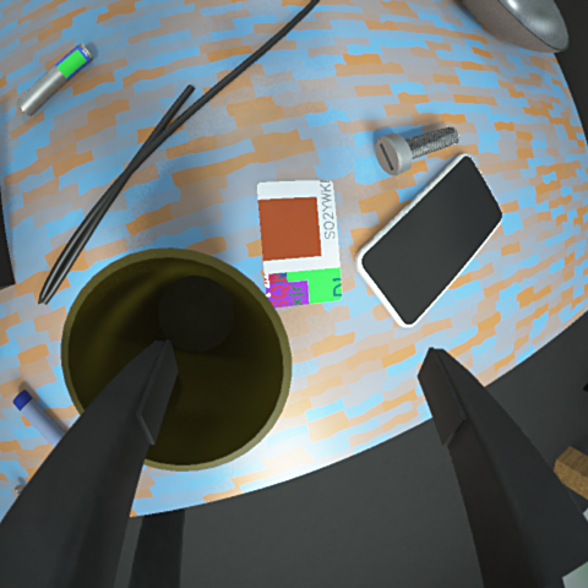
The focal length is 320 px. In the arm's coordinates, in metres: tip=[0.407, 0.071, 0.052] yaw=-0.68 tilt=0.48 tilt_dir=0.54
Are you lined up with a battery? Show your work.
Battery: pixel (54, 79)
Spot straight below the gripper: (265, 314)
Error right in the image ≈ -0.165 m
Error up in the image ≈ 0.172 m
Image right, in the arm's axes = (cos(yaw), sin(yaw)) = (cos(-0.68), sin(-0.68)) = (0.778, -0.629)
Image up, in the arm's axes = (-sin(yaw), cos(yaw)) = (0.629, 0.778)
Move = error right * image right + error up * image up = -0.165 * (0.778, -0.629) + 0.172 * (0.629, 0.778) = (-0.020, 0.238) m
New position = tip + move = (0.407, 0.071) + (-0.020, 0.238) = (0.387, 0.309) m
Length of the move = sqrt((-0.020)^2 + 0.238^2) = 0.239 m
Lined up (within 0.02 m)? 0.239 >= 0.02, so no
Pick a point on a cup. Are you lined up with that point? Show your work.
Cup: pixel (207, 343)
Spot straight below the gripper: (265, 314)
Error right in the image ≈ -0.039 m
Error up in the image ≈ -0.020 m
Image right, in the arm's axes = (cos(yaw), sin(yaw)) = (cos(-0.68), sin(-0.68)) = (0.778, -0.629)
Image up, in the arm's axes = (-sin(yaw), cos(yaw)) = (0.629, 0.778)
Move = error right * image right + error up * image up = -0.039 * (0.778, -0.629) + (-0.020) * (0.629, 0.778) = (-0.043, 0.009) m
New position = tip + move = (0.407, 0.071) + (-0.043, 0.009) = (0.364, 0.080) m
Length of the move = sqrt((-0.043)^2 + 0.009^2) = 0.044 m
Lined up (within 0.02 m)? 0.044 >= 0.02, so no
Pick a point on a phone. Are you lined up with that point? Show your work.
Phone: pixel (430, 241)
Spot straight below the gripper: (265, 314)
Error right in the image ≈ 0.125 m
Error up in the image ≈ 0.056 m
Image right, in the arm's axes = (cos(yaw), sin(yaw)) = (cos(-0.68), sin(-0.68)) = (0.778, -0.629)
Image up, in the arm's axes = (-sin(yaw), cos(yaw)) = (0.629, 0.778)
Move = error right * image right + error up * image up = 0.125 * (0.778, -0.629) + 0.056 * (0.629, 0.778) = (0.132, -0.035) m
New position = tip + move = (0.407, 0.071) + (0.132, -0.035) = (0.539, 0.036) m
Length of the move = sqrt(0.132^2 + (-0.035)^2) = 0.137 m
Lined up (within 0.02 m)? 0.137 >= 0.02, so no
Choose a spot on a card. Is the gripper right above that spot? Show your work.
Card: pixel (299, 241)
Spot straight below the gripper: (265, 314)
Error right in the image ≈ 0.022 m
Error up in the image ≈ 0.050 m
Image right, in the arm's axes = (cos(yaw), sin(yaw)) = (cos(-0.68), sin(-0.68)) = (0.778, -0.629)
Image up, in the arm's axes = (-sin(yaw), cos(yaw)) = (0.629, 0.778)
Move = error right * image right + error up * image up = 0.022 * (0.778, -0.629) + 0.050 * (0.629, 0.778) = (0.049, 0.025) m
New position = tip + move = (0.407, 0.071) + (0.049, 0.025) = (0.456, 0.096) m
Length of the move = sqrt(0.049^2 + 0.025^2) = 0.055 m
Lined up (within 0.02 m)? 0.055 >= 0.02, so no
